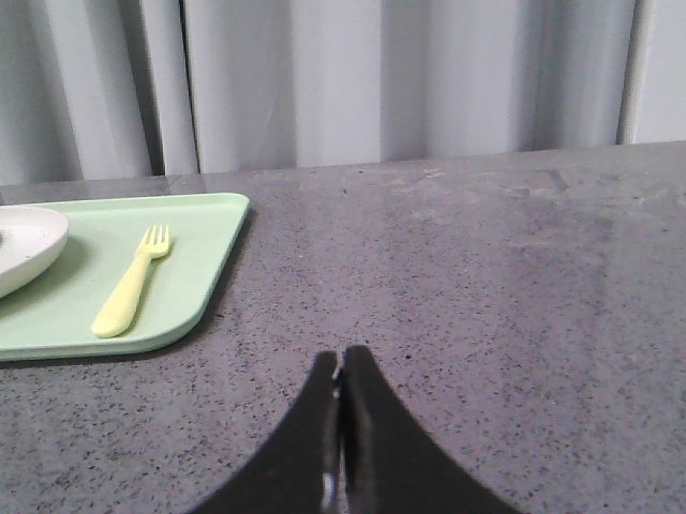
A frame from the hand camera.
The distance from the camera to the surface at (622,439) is 22.2 centimetres.
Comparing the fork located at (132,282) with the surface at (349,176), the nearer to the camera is the fork located at (132,282).
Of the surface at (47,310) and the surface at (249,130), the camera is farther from the surface at (249,130).
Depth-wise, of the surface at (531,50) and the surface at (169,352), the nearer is the surface at (169,352).
